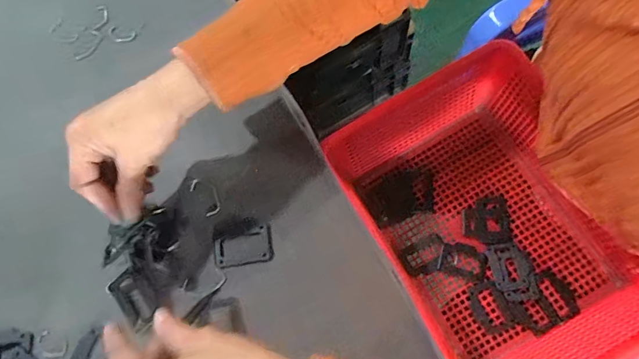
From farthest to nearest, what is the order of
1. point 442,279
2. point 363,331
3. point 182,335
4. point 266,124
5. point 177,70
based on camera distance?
point 442,279 → point 266,124 → point 363,331 → point 177,70 → point 182,335

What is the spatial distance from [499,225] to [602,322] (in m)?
0.13

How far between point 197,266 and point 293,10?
23.0 centimetres

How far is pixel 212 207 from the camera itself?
0.38 meters

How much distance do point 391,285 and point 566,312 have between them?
21.8 cm

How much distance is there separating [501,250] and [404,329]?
0.19m

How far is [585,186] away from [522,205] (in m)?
0.19

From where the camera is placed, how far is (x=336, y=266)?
35.9 centimetres

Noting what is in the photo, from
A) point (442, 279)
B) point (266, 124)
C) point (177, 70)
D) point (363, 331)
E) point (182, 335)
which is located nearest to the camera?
point (182, 335)

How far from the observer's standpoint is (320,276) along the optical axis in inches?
14.08

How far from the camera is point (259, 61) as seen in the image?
1.043ft

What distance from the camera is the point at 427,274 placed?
46.1cm

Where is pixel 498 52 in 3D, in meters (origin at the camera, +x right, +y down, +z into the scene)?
(0.188, -0.134, 0.428)

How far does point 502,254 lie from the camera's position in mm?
459

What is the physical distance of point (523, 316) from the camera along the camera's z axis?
0.43 m

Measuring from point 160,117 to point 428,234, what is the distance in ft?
1.05

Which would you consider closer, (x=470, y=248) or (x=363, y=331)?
(x=363, y=331)

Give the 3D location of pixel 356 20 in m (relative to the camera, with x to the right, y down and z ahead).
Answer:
(0.031, -0.135, 0.345)

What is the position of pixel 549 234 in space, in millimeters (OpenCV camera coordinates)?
(262, 62, 461)

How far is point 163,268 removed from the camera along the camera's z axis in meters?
0.36

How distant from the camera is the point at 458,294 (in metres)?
0.45

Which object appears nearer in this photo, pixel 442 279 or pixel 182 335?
pixel 182 335
